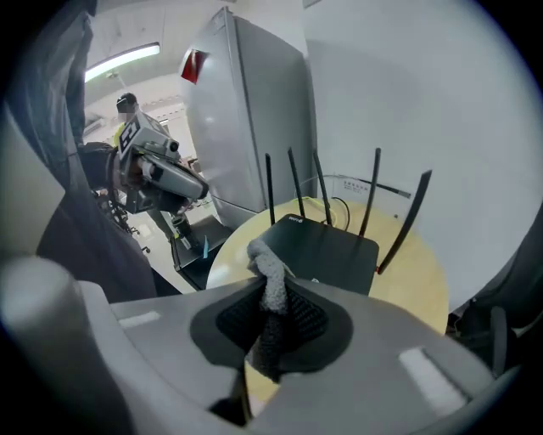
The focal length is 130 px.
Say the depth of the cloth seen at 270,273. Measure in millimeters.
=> 96
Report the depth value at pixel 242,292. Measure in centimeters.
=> 7.3
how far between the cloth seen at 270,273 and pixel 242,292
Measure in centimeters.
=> 2.9
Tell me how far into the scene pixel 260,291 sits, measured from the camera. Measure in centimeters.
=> 8.6
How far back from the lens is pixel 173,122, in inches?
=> 127.4
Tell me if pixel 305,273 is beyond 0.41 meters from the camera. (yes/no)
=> No
